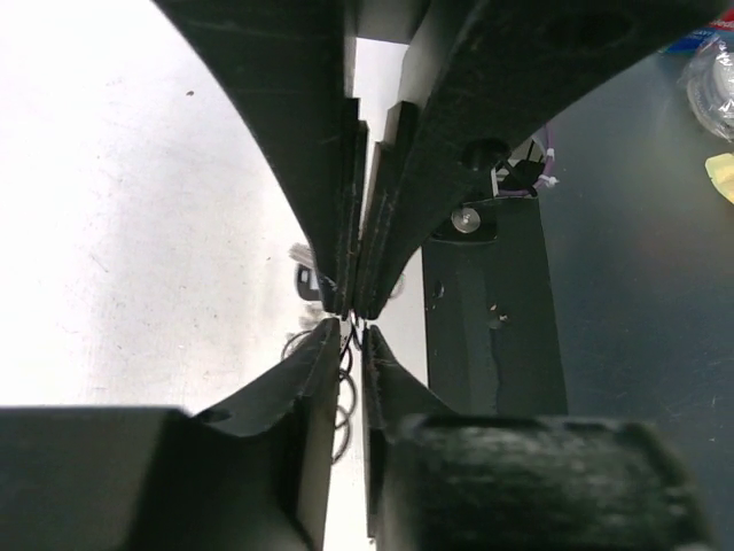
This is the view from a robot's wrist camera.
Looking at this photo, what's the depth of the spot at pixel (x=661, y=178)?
Roughly 526 millimetres
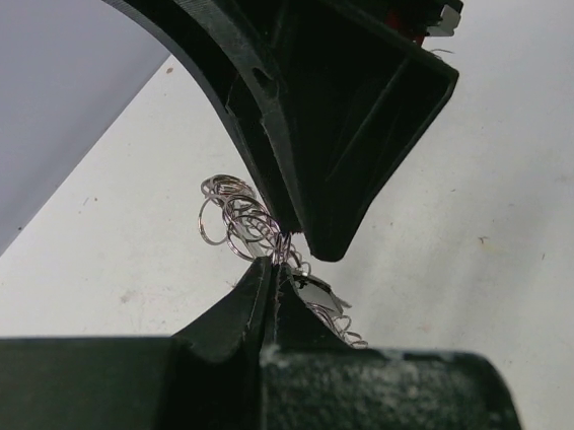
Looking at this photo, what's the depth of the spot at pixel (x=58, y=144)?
Roughly 645 millimetres
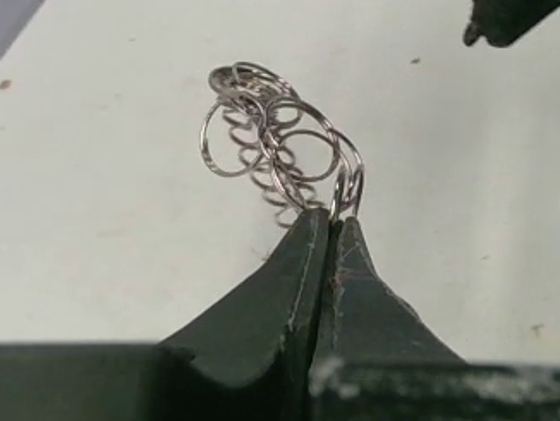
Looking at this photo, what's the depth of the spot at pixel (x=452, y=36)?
Roughly 586 millimetres
